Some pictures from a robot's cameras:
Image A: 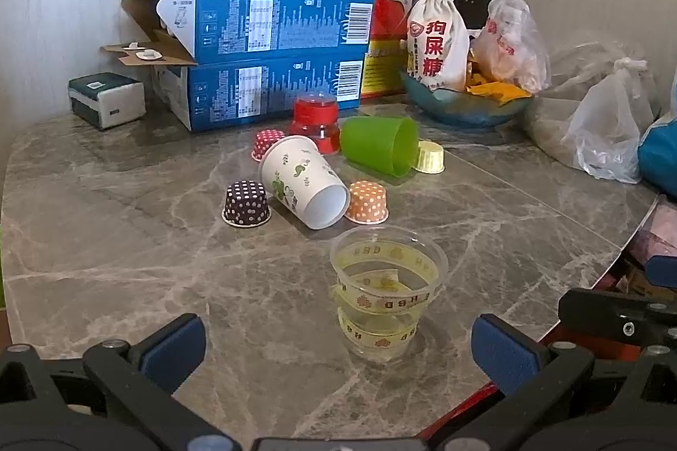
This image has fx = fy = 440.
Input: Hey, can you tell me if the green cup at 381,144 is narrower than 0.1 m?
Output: yes
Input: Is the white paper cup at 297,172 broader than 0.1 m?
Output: no
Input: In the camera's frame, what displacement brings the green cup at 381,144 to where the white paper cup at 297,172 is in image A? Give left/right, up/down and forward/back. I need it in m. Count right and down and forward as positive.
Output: (-0.090, 0.044, -0.093)
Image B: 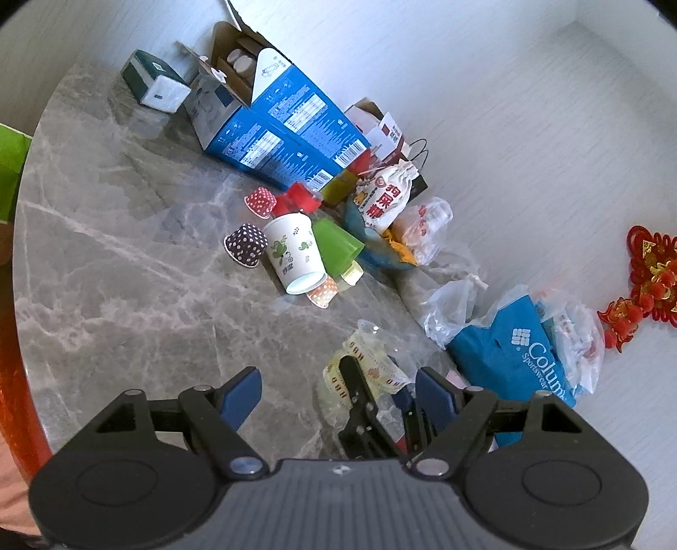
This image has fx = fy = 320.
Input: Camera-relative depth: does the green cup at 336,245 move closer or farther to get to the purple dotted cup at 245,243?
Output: closer
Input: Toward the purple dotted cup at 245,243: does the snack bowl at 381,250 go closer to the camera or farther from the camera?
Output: closer
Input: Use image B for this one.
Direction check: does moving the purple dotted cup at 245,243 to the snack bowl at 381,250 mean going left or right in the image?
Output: right
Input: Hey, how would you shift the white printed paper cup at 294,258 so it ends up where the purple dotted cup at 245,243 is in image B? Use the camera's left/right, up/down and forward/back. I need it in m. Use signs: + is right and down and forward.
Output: (-0.051, -0.014, -0.026)
